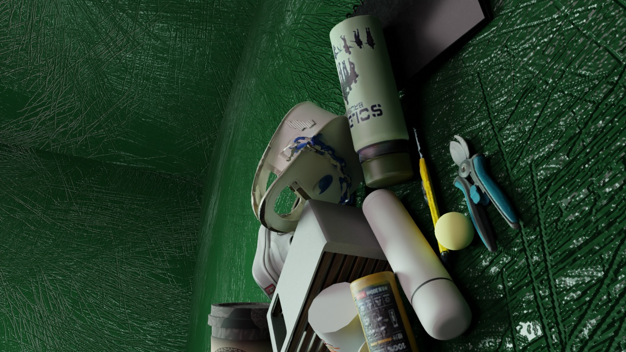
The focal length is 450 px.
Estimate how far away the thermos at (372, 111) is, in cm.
62.6
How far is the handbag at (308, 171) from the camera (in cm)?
68.5
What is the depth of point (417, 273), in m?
0.51
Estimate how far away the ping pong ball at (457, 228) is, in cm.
47.4
